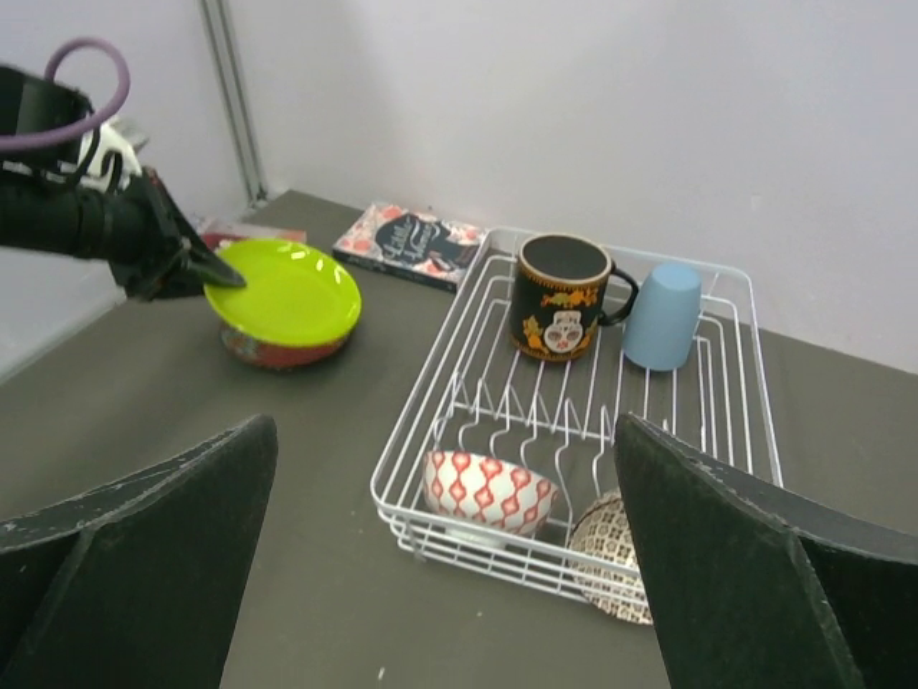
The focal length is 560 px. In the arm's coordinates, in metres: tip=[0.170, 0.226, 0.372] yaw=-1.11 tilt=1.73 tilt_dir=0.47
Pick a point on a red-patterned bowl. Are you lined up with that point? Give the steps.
Red-patterned bowl: at (488, 490)
Spot straight below the gripper: below the picture
Offset right in the picture ≈ 0.033 m
Offset up in the picture ≈ 0.145 m
Picture right, in the arm's axes = (cos(yaw), sin(yaw)) = (cos(-1.11), sin(-1.11)) = (0.445, -0.896)
Picture up, in the arm's axes = (-sin(yaw), cos(yaw)) = (0.896, 0.445)
Move = offset right × picture right + offset up × picture up = 0.033 × (0.445, -0.896) + 0.145 × (0.896, 0.445) = (0.145, 0.035) m
Target = tip + move = (0.170, 0.226) + (0.145, 0.035) = (0.315, 0.261) m
Length of the move = √(0.145² + 0.035²) = 0.149 m
Lined up (within 0.02 m)? 0.149 ≥ 0.02, so no
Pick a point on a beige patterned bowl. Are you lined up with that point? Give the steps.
Beige patterned bowl: at (610, 538)
Spot straight below the gripper: below the picture
Offset right in the picture ≈ 0.120 m
Offset up in the picture ≈ 0.114 m
Picture right, in the arm's axes = (cos(yaw), sin(yaw)) = (cos(-1.11), sin(-1.11)) = (0.445, -0.896)
Picture up, in the arm's axes = (-sin(yaw), cos(yaw)) = (0.896, 0.445)
Move = offset right × picture right + offset up × picture up = 0.120 × (0.445, -0.896) + 0.114 × (0.896, 0.445) = (0.156, -0.057) m
Target = tip + move = (0.170, 0.226) + (0.156, -0.057) = (0.326, 0.169) m
Length of the move = √(0.156² + (-0.057)²) = 0.166 m
Lined up (within 0.02 m)? 0.166 ≥ 0.02, so no
